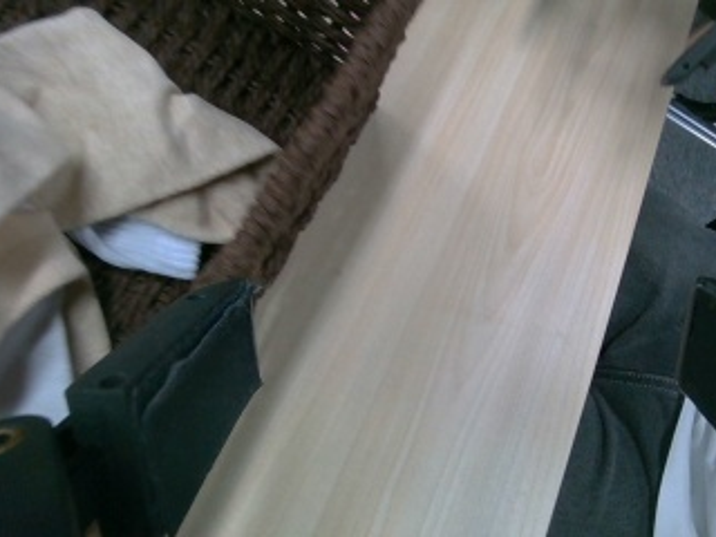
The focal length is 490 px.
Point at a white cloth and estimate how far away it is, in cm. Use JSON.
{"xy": [139, 245], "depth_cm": 19.5}
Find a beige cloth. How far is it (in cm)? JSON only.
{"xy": [54, 168], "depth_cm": 17.3}
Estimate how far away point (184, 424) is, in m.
0.068
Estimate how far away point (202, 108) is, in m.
0.201
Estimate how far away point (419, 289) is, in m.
0.247
